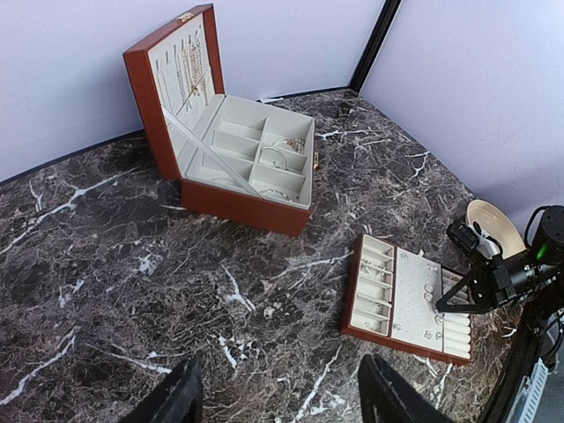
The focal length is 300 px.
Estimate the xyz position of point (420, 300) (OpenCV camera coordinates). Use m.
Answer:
(0.207, 0.124, 0.382)

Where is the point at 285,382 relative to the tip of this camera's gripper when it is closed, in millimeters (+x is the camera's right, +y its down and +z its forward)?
(10, 134, 206)

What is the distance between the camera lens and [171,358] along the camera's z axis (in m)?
0.29

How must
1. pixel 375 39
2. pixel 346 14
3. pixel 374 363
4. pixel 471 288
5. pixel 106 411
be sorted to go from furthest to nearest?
pixel 375 39 > pixel 346 14 > pixel 471 288 > pixel 106 411 > pixel 374 363

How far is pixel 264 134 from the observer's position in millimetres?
549

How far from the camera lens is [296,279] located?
387 millimetres

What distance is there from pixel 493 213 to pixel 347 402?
55.6 centimetres

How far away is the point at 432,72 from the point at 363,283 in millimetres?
639

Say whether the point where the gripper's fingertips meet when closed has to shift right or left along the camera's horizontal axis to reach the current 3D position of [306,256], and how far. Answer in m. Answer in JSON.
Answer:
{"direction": "right", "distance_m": 0.041}

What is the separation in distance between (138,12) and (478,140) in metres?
0.80

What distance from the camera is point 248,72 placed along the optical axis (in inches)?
23.17

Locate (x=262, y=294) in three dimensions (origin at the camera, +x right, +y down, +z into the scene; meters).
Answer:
(-0.015, 0.100, 0.361)

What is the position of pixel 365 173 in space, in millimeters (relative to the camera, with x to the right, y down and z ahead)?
(177, -77, 569)

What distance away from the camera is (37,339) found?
9.71 inches

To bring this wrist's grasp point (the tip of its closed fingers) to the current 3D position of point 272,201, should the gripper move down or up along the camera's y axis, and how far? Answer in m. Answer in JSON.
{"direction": "up", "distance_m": 0.068}

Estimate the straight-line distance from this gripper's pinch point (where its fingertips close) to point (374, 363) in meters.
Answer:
0.03

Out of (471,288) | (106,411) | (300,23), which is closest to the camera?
(106,411)

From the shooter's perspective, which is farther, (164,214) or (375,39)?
(375,39)

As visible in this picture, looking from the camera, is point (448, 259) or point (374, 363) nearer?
point (374, 363)

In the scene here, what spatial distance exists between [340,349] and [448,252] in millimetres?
301

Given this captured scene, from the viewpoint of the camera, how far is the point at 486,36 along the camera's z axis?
0.52 m

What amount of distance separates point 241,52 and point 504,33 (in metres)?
0.62

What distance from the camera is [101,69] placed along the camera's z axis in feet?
1.23

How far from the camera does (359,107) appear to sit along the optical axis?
2.470 ft

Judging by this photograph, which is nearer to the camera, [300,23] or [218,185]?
[218,185]

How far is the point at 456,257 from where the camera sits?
1.595 ft

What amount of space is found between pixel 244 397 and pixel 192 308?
0.12 m
